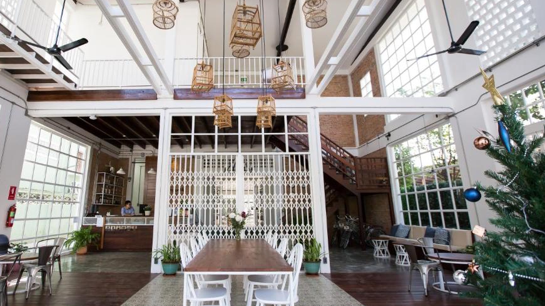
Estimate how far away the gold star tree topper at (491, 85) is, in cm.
180.1
